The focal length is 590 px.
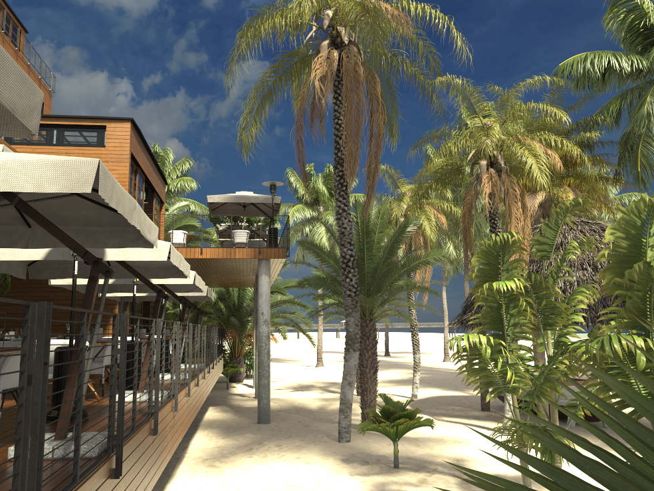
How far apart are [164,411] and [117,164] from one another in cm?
1192

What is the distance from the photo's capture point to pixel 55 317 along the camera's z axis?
16307 millimetres

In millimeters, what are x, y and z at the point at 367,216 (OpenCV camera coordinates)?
(1082, -766, 15592)

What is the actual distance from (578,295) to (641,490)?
967 centimetres

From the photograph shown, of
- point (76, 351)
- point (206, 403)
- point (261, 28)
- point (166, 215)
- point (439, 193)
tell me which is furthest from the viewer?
point (166, 215)

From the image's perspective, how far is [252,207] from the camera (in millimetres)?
21114

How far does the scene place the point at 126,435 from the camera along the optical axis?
15.8 feet

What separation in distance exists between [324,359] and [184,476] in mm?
44733

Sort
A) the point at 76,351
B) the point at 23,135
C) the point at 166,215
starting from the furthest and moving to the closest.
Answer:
the point at 166,215 → the point at 76,351 → the point at 23,135

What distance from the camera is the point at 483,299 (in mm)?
8508

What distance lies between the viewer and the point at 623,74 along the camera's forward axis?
74.0ft

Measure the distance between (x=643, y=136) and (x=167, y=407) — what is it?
793 inches

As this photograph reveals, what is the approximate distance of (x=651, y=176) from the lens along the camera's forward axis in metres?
20.6

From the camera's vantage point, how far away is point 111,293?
1311cm

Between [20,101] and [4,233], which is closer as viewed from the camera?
[20,101]

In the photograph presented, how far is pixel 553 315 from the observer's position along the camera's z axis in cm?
912

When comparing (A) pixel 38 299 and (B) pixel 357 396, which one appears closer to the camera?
(A) pixel 38 299

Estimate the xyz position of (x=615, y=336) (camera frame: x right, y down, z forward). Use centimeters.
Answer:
(257, 81, 526)

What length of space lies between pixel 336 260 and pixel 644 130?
11.4 metres

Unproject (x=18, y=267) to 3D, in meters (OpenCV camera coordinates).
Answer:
(-4.44, 0.31, 8.47)

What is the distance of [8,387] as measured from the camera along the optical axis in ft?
15.9

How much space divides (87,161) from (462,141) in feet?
45.6

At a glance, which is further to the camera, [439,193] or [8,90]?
[439,193]
